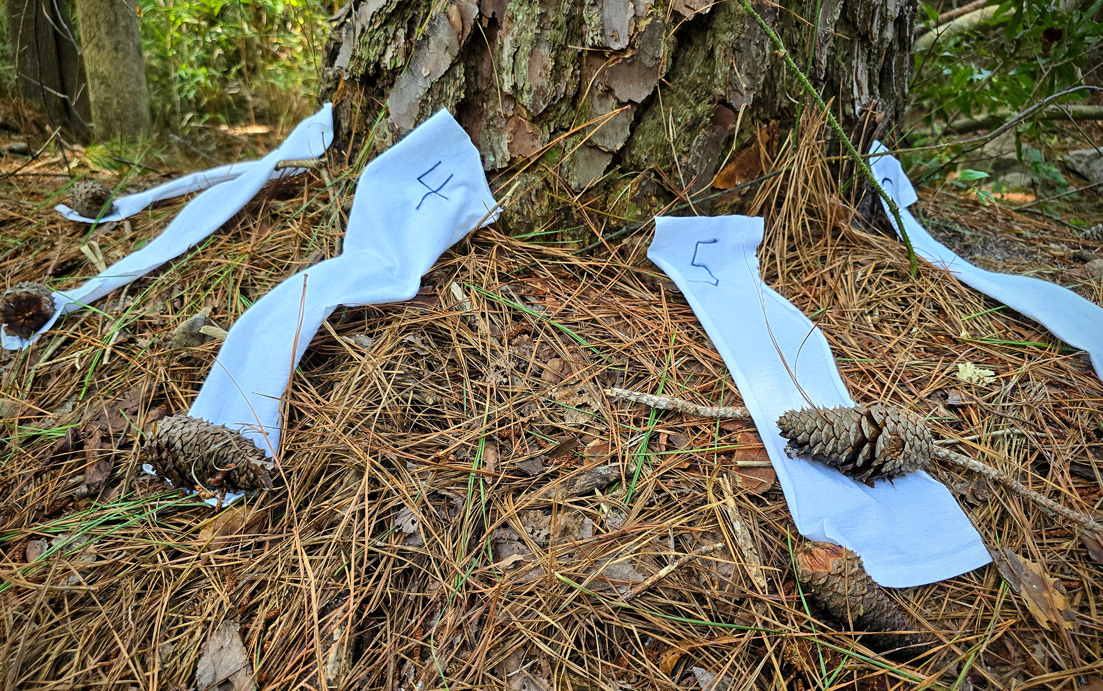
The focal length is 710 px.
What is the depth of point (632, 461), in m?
0.447
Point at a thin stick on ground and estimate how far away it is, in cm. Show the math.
Position in the image: (676, 404)
Edges: (605, 392), (749, 416)
Apparent span = √((749 - 605)² + (416 - 392)²) = 146 px
Actual span ≈ 9.6 cm
Distance from the camera = focal length · actual span / apparent span = 710 · 9.6 / 146 = 46.7 cm
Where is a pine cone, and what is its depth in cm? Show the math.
Position in the image: (860, 439)
Edges: (777, 426), (932, 448)
Apparent span = √((932 - 777)² + (448 - 426)²) = 157 px
Actual span ≈ 9.6 cm
Distance from the camera = focal length · actual span / apparent span = 710 · 9.6 / 157 = 43.4 cm
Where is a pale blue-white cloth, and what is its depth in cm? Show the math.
Position in the image: (364, 272)
Edges: (212, 421), (470, 140)
Apparent span = √((470 - 212)² + (421 - 140)²) = 381 px
Actual span ≈ 28.4 cm
Distance from the camera = focal length · actual span / apparent span = 710 · 28.4 / 381 = 52.9 cm
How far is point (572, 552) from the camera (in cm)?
40.7
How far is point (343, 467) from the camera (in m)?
0.447
